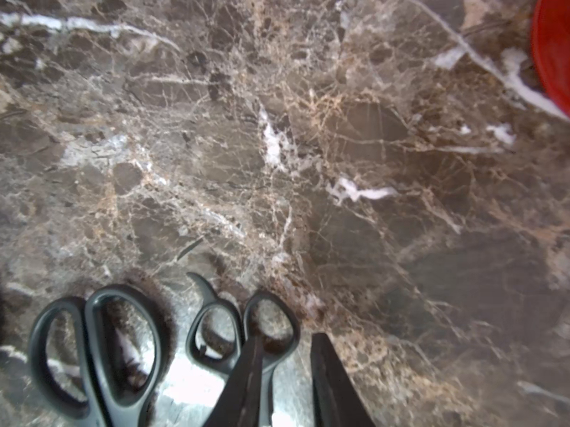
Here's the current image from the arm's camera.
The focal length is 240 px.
the surface at (341, 172) camera distance = 12 cm.
the surface at (351, 214) observed depth = 12 cm.
the surface at (102, 80) camera distance = 13 cm.
